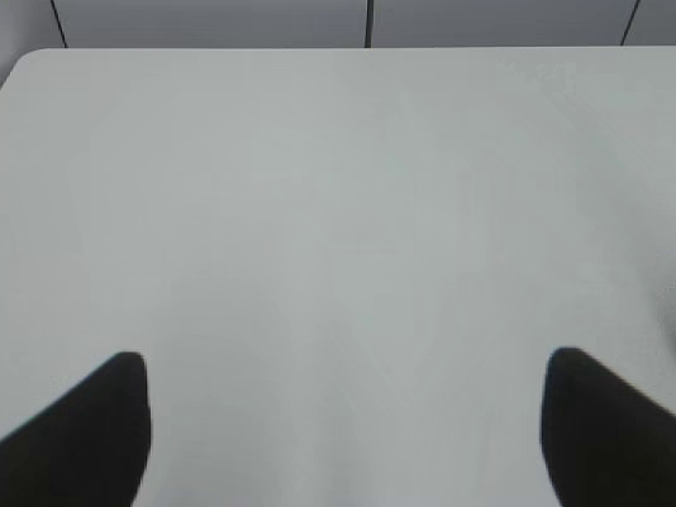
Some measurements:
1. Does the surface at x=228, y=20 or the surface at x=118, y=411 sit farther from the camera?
the surface at x=228, y=20
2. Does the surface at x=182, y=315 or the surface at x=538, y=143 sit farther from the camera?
the surface at x=538, y=143
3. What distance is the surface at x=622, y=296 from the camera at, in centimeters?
around 48.7 centimeters
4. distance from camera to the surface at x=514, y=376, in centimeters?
around 43.6 centimeters
